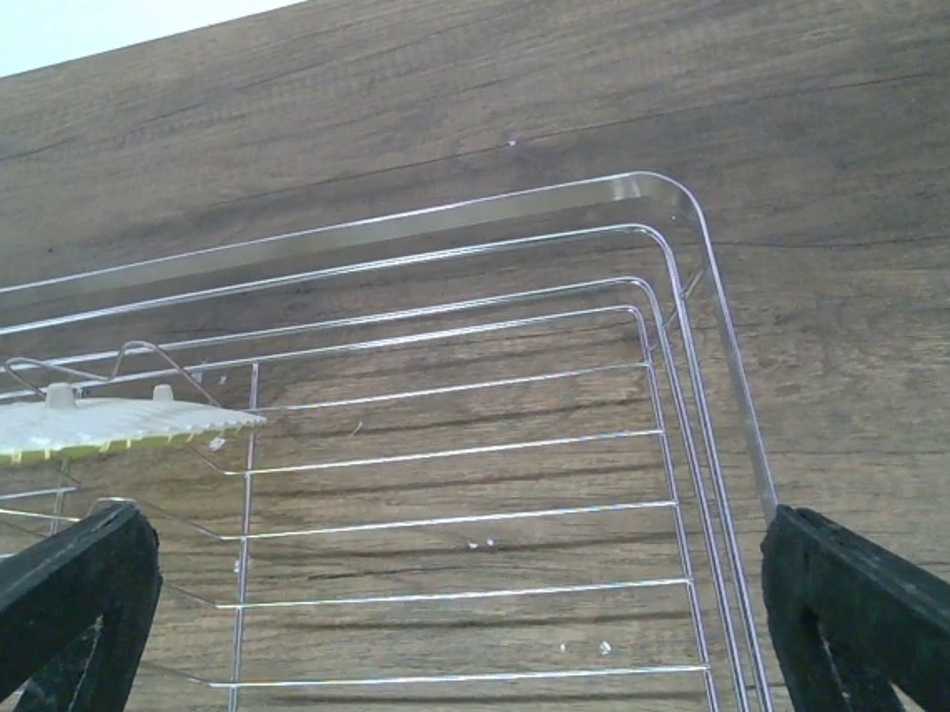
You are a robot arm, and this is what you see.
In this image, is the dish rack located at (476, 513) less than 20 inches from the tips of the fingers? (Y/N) Y
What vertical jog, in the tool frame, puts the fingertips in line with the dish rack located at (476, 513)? down: 5.7 inches
